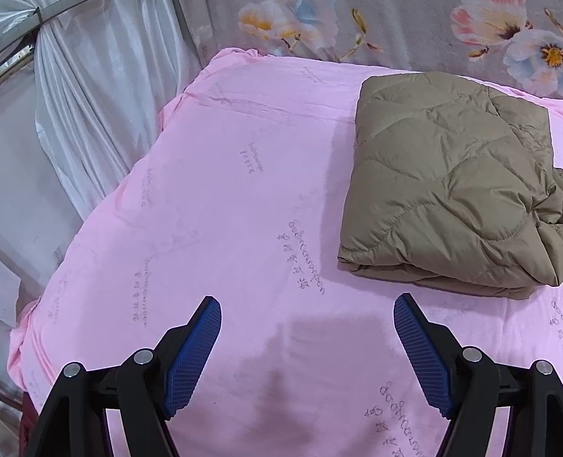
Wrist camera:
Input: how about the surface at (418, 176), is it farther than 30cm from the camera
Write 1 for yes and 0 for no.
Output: 0
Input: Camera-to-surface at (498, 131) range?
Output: By my estimate, the surface at (498, 131) is 22.6cm from the camera.
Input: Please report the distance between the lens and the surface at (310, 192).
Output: The surface at (310, 192) appears at a camera distance of 38.5cm.
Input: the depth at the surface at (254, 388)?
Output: The distance between the lens and the surface at (254, 388) is 24.0cm.
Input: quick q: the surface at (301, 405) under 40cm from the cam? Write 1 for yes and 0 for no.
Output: 1
